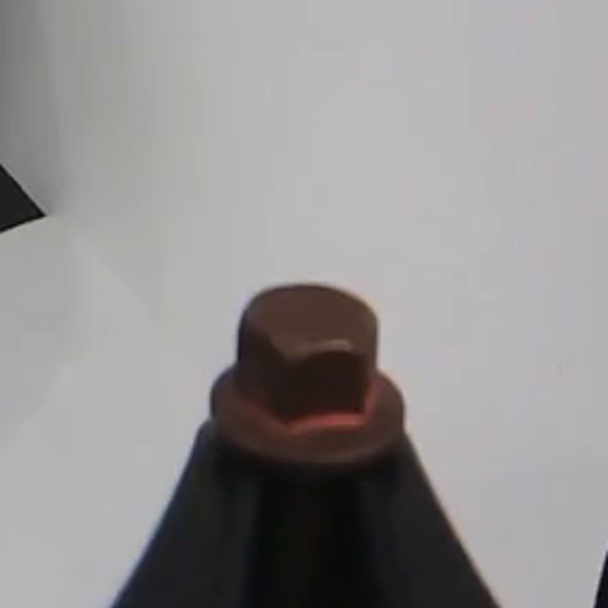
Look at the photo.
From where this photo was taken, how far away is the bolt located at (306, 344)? 10 centimeters
